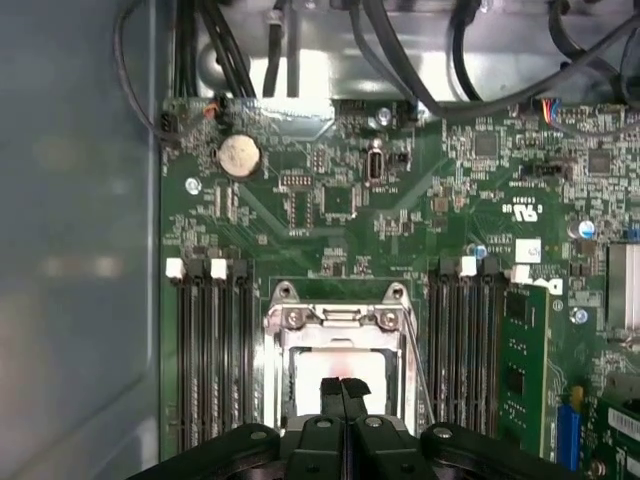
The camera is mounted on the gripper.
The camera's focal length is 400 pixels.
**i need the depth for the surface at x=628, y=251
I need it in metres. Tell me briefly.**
Somewhere near 0.188 metres.

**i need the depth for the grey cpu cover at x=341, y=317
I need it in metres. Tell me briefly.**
Somewhere near 0.193 metres.

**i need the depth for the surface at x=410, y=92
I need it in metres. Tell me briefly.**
Somewhere near 0.171 metres.

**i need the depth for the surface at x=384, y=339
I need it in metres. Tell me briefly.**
Somewhere near 0.192 metres.

